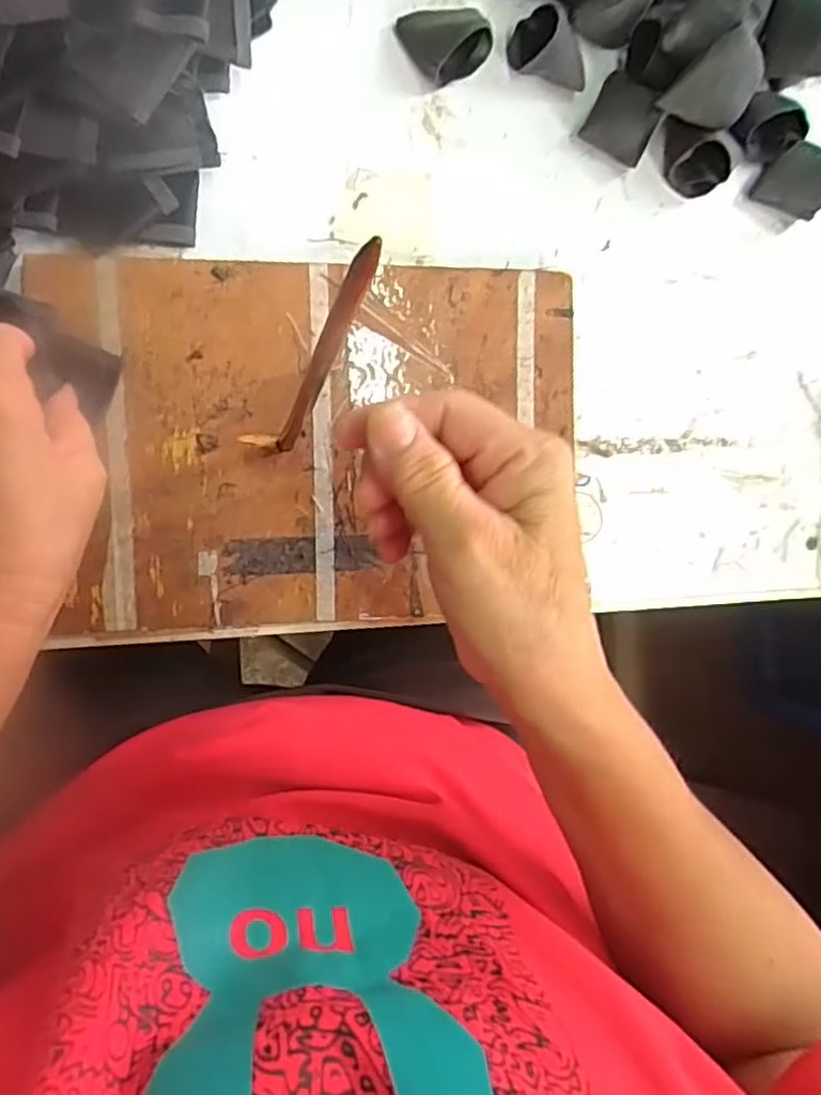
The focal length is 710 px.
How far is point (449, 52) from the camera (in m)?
0.342
